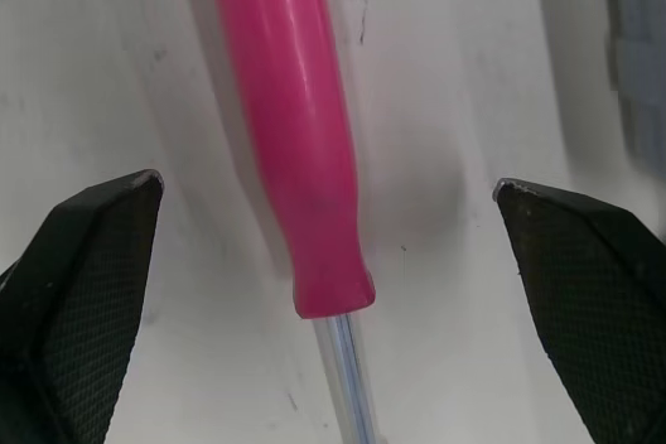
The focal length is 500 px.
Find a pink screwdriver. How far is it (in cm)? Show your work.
Pixel: (289, 102)
Edge pixels: (260, 175), (355, 157)
Apparent size = sqrt((355 - 260)**2 + (175 - 157)**2) = 97 px
Real size ~ 1.9 cm
Distance = focal length * real size / apparent size = 500 * 1.9 / 97 = 9.8 cm
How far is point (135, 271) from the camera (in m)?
0.085
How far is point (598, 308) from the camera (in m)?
0.069
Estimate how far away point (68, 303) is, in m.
0.061
